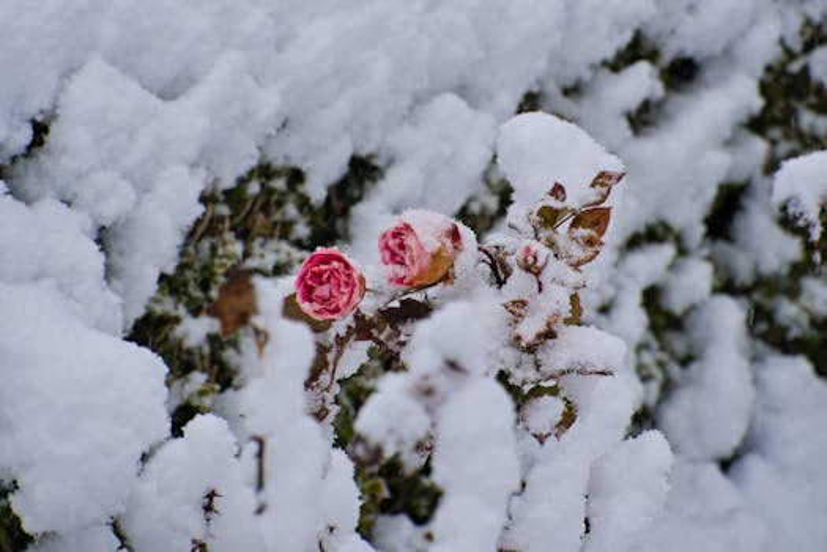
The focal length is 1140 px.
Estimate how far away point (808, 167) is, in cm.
115.4
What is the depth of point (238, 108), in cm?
113.6
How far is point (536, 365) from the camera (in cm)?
89.0
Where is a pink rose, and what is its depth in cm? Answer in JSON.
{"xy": [419, 248], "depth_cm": 83.5}
